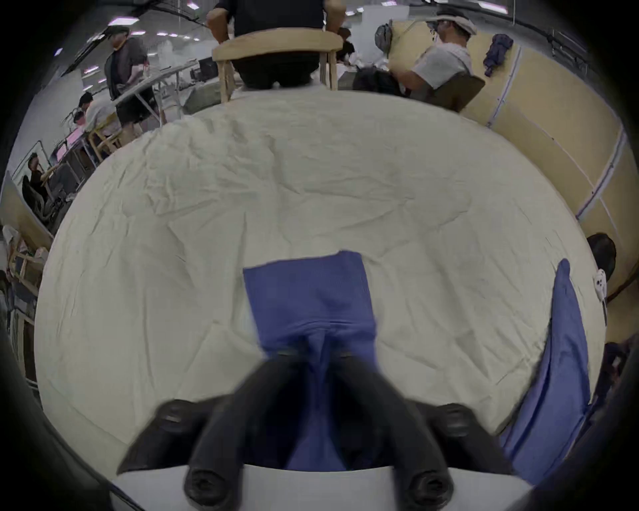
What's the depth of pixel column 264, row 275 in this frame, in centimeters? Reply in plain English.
Approximately 12.3 centimeters.
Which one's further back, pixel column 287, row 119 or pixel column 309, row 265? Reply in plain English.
The farther one is pixel column 287, row 119.
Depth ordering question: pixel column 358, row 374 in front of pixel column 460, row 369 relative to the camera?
Yep.
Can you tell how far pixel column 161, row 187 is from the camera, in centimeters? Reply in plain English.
Estimated at 18.6 centimeters.
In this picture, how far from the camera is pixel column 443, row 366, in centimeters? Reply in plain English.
Around 10.3 centimeters.
